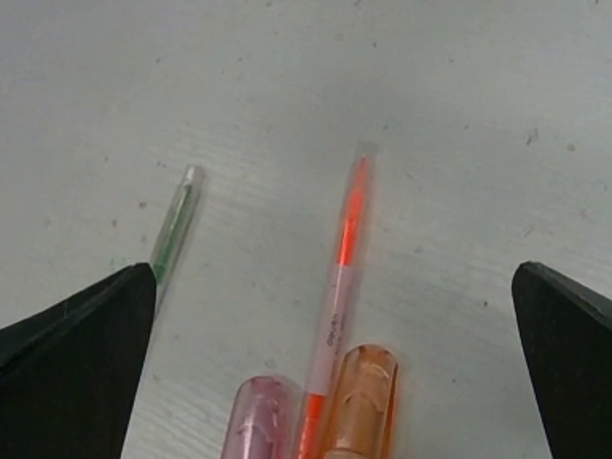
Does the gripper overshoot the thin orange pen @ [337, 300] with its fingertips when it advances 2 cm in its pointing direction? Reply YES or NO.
NO.
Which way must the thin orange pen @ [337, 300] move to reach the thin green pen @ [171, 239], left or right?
Left.
